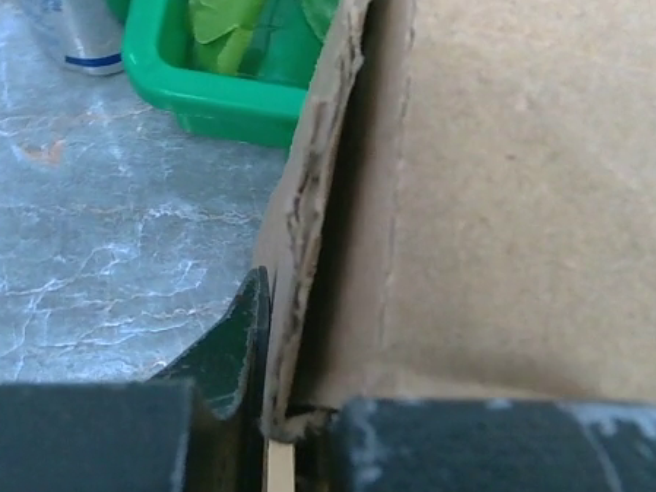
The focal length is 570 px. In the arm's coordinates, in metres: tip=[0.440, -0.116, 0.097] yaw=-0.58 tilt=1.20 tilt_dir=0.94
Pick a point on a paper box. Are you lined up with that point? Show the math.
Paper box: at (507, 216)
Where the gripper would land if lowered vertically: (281, 286)
Offset right in the image ≈ 0.016 m
Offset up in the image ≈ -0.008 m, ignoring height (the point only appears above the landing spot because of the viewpoint)
Image right, in the arm's axes = (cos(yaw), sin(yaw)) = (cos(-0.58), sin(-0.58)) = (0.836, -0.548)
Image up, in the arm's axes = (-sin(yaw), cos(yaw)) = (0.548, 0.836)
Move = offset right × image right + offset up × image up = 0.016 × (0.836, -0.548) + (-0.008) × (0.548, 0.836) = (0.009, -0.015) m
Goal = tip + move = (0.440, -0.116) + (0.009, -0.015) = (0.449, -0.131) m
Length of the move = √(0.009² + (-0.015)²) = 0.017 m
Lined up (within 0.02 m)? 0.017 < 0.02, so yes
